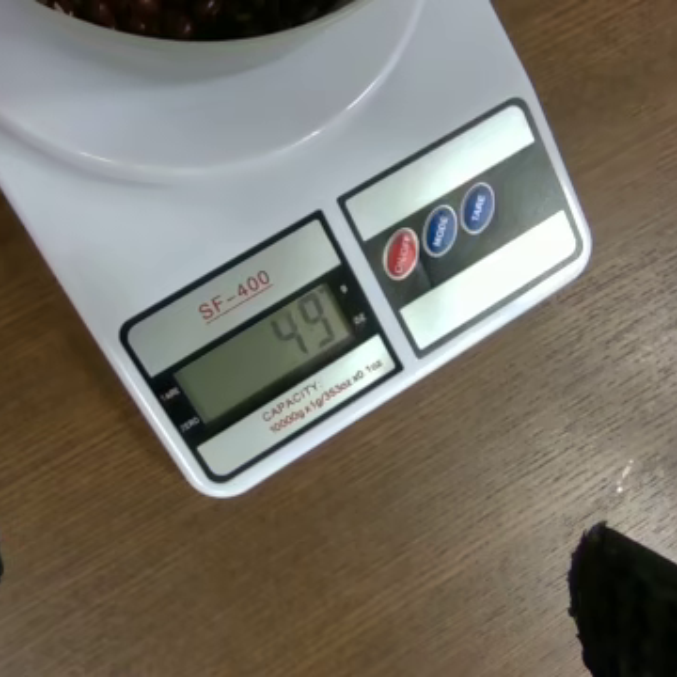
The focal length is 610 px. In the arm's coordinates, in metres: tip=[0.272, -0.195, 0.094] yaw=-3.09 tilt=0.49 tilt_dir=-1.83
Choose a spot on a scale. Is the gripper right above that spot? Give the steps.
Scale: at (256, 207)
Going straight down, the gripper lands at: (247, 456)
Error right in the picture ≈ 0.002 m
Error up in the picture ≈ 0.071 m
Picture right, in the arm's axes = (cos(yaw), sin(yaw)) = (cos(-3.09), sin(-3.09)) = (-0.999, -0.052)
Picture up, in the arm's axes = (-sin(yaw), cos(yaw)) = (0.052, -0.999)
Move = error right × picture right + error up × picture up = 0.002 × (-0.999, -0.052) + 0.071 × (0.052, -0.999) = (0.002, -0.071) m
Goal = tip + move = (0.272, -0.195) + (0.002, -0.071) = (0.274, -0.266) m
Length of the move = √(0.002² + (-0.071)²) = 0.071 m
Lined up (within 0.02 m)? 0.071 ≥ 0.02, so no
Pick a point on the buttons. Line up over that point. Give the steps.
Buttons: at (440, 230)
Going straight down, the gripper lands at: (247, 456)
Error right in the picture ≈ 0.059 m
Error up in the picture ≈ 0.068 m
Picture right, in the arm's axes = (cos(yaw), sin(yaw)) = (cos(-3.09), sin(-3.09)) = (-0.999, -0.052)
Picture up, in the arm's axes = (-sin(yaw), cos(yaw)) = (0.052, -0.999)
Move = error right × picture right + error up × picture up = 0.059 × (-0.999, -0.052) + 0.068 × (0.052, -0.999) = (-0.055, -0.071) m
Goal = tip + move = (0.272, -0.195) + (-0.055, -0.071) = (0.217, -0.266) m
Length of the move = √((-0.055)² + (-0.071)²) = 0.090 m
Lined up before the move (within 0.02 m)? 0.090 ≥ 0.02, so no
